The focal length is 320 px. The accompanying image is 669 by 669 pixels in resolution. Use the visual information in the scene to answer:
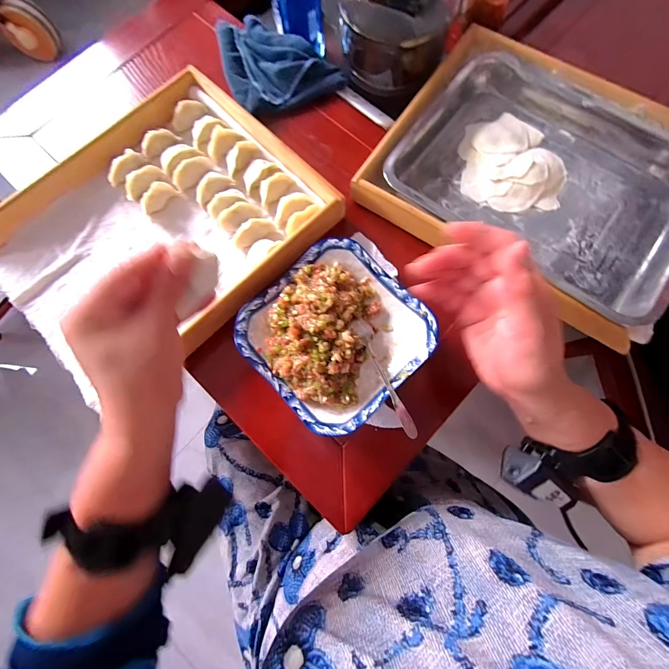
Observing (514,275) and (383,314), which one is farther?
(383,314)

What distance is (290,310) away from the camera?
35.5 cm

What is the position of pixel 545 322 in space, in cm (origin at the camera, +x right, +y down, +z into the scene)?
(14.1, -0.8, 21.3)

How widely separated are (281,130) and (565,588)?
22.33 inches

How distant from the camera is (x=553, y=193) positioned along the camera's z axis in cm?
41.1

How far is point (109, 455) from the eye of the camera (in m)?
0.20

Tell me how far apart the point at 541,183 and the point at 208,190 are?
1.405 feet

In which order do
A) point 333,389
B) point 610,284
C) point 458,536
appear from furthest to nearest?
point 610,284, point 333,389, point 458,536

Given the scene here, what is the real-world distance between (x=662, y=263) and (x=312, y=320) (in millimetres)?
396

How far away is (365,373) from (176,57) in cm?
57.9

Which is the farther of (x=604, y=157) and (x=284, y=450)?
(x=604, y=157)

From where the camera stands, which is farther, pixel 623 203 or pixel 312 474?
pixel 623 203

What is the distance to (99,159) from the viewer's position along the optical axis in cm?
44.3

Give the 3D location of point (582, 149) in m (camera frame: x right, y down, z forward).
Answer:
(0.330, -0.247, 0.423)

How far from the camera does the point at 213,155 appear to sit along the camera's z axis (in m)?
0.43

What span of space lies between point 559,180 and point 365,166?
0.26m

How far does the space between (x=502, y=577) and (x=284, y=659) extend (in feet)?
0.54

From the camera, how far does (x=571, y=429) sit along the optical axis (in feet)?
0.79

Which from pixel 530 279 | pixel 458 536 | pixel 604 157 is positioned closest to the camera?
pixel 530 279

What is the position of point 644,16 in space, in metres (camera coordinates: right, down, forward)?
(0.492, -0.505, 0.504)

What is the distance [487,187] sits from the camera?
41.5 centimetres

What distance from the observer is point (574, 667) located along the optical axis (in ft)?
0.53

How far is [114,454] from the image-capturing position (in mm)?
201
